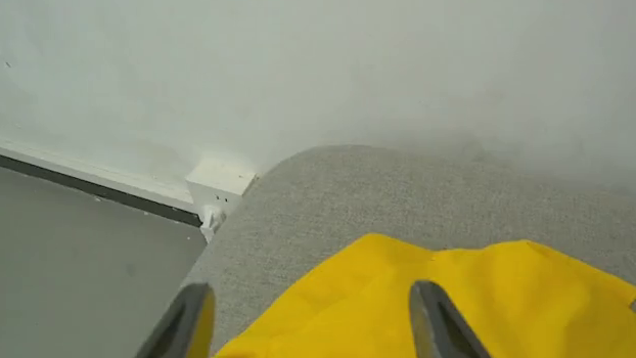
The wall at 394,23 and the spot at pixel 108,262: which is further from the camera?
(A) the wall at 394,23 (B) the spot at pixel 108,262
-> (B) the spot at pixel 108,262
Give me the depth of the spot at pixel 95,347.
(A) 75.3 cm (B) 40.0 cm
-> (A) 75.3 cm
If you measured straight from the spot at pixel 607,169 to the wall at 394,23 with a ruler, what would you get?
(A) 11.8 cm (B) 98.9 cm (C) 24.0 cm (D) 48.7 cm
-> (C) 24.0 cm
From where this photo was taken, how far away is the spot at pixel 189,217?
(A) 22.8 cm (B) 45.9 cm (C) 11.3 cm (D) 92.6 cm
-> (D) 92.6 cm
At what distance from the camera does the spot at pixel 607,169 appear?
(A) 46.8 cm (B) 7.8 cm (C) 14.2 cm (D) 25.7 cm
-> (A) 46.8 cm
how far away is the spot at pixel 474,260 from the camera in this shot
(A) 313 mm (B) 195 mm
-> (A) 313 mm
